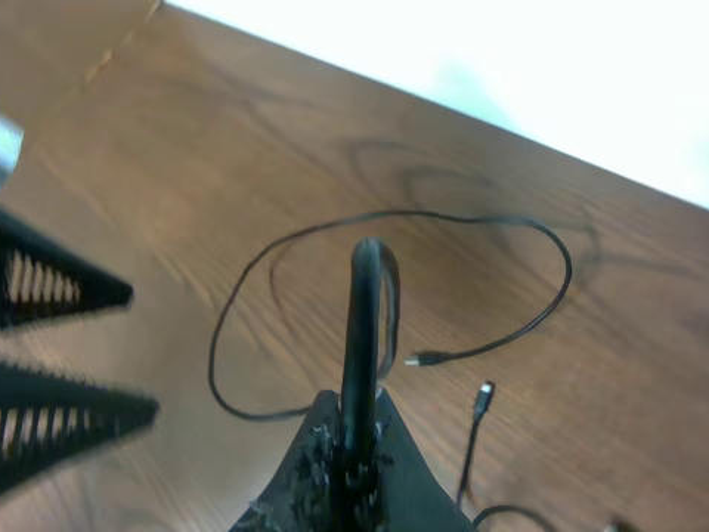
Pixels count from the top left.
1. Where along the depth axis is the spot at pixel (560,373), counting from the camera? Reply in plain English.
I'd estimate 42 cm.
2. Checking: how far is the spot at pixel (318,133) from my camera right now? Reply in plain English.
The camera is 61 cm from the spot at pixel (318,133).
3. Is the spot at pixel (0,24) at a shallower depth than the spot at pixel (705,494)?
Nope
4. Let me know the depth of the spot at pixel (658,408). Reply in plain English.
Looks like 39 cm.
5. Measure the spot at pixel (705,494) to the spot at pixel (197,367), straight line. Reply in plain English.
Around 47 cm, point to point.
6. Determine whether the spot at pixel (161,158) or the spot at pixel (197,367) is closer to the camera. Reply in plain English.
Looks like the spot at pixel (197,367).
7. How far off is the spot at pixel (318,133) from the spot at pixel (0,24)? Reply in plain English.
Best guess: 53 cm.
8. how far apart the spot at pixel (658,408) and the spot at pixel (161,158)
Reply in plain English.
That's roughly 65 cm.
